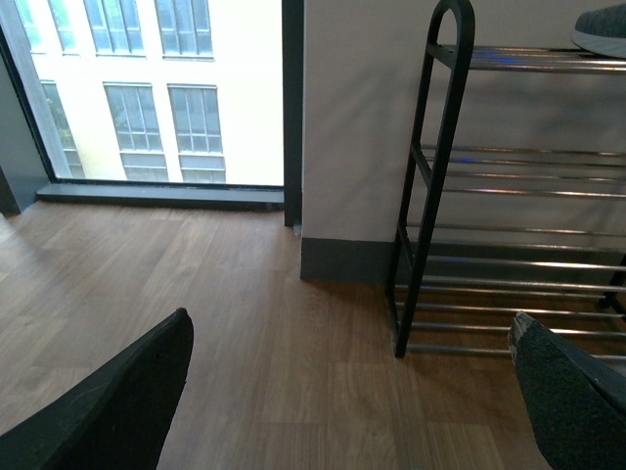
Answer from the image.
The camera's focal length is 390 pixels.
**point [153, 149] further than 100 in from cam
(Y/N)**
N

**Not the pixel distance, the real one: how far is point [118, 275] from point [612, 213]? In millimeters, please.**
1099

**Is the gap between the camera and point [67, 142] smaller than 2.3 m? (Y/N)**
Y

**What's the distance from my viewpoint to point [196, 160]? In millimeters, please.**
1384

